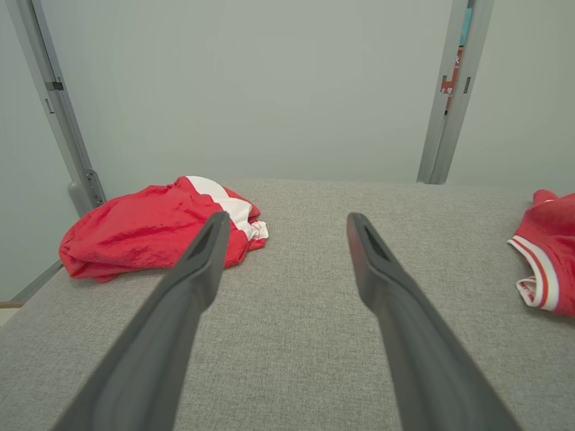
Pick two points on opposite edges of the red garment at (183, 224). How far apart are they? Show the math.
Real size ≈ 22.7 cm
Opposite edges: (62, 239), (258, 215)
Apparent size = sqrt((258 - 62)^2 + (239 - 215)^2) = 197 px
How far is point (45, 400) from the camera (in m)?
0.196
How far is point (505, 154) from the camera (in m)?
0.703
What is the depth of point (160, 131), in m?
0.809
